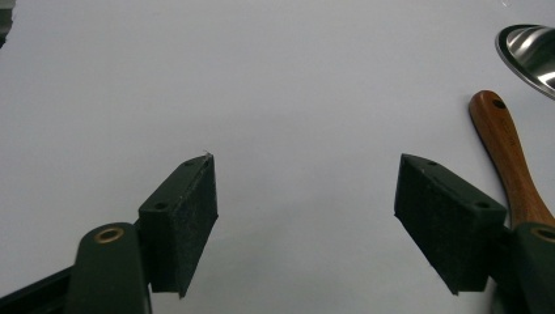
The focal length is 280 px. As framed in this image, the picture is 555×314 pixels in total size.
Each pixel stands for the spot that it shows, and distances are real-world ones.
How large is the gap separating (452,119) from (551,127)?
0.08 metres

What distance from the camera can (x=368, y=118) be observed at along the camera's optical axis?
0.19 m

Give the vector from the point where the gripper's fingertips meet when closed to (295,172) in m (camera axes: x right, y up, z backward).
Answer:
(0.000, -0.002, -0.049)

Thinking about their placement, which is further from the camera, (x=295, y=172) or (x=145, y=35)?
(x=145, y=35)

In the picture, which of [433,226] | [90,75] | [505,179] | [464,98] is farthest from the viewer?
[464,98]

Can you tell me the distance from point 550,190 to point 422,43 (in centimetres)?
15.6

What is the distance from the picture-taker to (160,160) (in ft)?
0.51

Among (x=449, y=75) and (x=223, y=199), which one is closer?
(x=223, y=199)

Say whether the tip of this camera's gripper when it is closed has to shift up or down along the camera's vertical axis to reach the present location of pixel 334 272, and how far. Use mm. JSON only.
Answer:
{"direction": "down", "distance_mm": 47}

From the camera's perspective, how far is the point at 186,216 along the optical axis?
0.07m

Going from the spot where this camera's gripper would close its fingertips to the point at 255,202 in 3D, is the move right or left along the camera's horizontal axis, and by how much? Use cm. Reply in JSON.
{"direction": "left", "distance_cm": 2.1}

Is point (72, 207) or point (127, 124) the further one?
point (127, 124)

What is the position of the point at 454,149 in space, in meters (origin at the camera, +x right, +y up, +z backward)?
(0.118, 0.004, -0.186)

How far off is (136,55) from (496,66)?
304 mm

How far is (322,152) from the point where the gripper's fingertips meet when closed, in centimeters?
6.3

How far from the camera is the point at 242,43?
0.754 feet

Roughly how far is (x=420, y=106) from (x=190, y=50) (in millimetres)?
178

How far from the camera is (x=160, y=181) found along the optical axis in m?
0.15

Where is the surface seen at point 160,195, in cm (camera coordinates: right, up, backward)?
(-3.0, -1.0, -7.3)

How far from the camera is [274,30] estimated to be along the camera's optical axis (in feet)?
0.81

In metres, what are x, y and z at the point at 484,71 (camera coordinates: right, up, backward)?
(0.183, 0.075, -0.246)

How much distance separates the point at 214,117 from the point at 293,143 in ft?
0.17

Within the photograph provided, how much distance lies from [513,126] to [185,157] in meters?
0.21

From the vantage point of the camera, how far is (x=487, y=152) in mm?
188

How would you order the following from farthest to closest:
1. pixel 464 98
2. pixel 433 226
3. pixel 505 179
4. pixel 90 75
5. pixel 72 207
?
1. pixel 464 98
2. pixel 90 75
3. pixel 505 179
4. pixel 72 207
5. pixel 433 226

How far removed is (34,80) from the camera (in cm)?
18.0

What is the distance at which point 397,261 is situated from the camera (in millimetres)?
137
